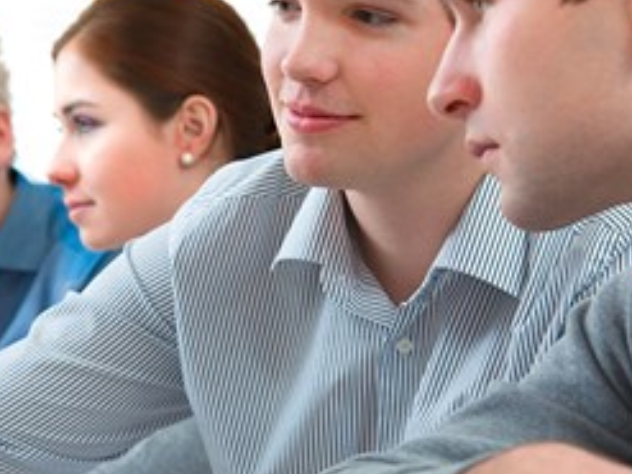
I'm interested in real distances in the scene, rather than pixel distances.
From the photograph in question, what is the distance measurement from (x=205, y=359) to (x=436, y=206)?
0.78 ft

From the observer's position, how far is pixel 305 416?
1613 millimetres

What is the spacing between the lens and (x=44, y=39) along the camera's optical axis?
4.67m

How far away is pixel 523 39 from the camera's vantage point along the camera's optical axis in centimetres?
105

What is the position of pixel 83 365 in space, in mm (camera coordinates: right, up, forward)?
(-210, -116, 1742)

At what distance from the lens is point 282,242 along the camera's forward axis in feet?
5.55

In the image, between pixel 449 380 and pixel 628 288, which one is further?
pixel 449 380

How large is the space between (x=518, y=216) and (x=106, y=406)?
0.72 metres

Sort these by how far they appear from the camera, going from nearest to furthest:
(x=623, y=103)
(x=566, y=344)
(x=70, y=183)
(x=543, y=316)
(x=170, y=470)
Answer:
1. (x=623, y=103)
2. (x=566, y=344)
3. (x=543, y=316)
4. (x=170, y=470)
5. (x=70, y=183)

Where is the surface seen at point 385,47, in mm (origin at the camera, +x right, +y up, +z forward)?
(60, 166, 1703)

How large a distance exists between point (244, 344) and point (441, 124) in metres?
0.25

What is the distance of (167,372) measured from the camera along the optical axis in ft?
5.81

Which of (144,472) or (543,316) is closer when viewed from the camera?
(543,316)

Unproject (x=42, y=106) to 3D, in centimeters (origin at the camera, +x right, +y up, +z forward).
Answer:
(-67, 32, 471)

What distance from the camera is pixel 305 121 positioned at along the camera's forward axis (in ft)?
5.47

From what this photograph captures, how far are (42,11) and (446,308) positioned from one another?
10.6 ft

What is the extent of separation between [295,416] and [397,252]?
0.54 ft

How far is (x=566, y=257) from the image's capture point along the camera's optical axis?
4.95ft

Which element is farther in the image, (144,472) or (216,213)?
(144,472)

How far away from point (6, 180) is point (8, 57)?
117cm

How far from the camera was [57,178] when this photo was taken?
3.03 m

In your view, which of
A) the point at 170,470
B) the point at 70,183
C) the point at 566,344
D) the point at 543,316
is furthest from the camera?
the point at 70,183

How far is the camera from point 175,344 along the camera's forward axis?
69.1 inches
